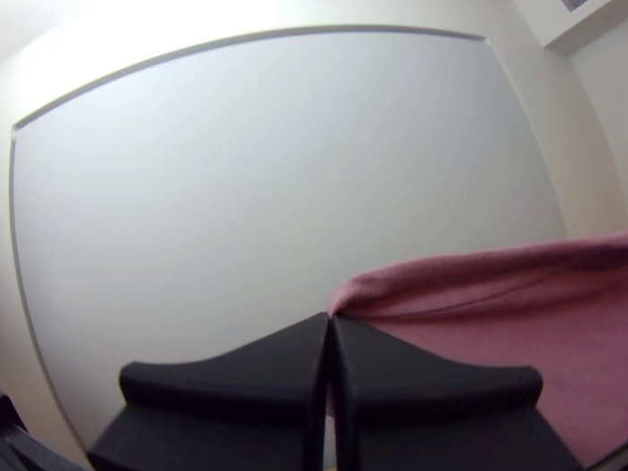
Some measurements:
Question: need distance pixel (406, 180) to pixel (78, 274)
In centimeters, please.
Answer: 93.5 centimeters

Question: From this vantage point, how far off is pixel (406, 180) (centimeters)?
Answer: 82.8 centimeters

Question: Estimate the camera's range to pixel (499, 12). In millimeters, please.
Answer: 1107 millimeters

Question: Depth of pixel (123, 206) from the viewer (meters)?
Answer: 0.682 meters

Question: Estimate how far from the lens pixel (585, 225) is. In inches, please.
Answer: 38.8 inches

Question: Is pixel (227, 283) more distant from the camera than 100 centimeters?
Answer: no

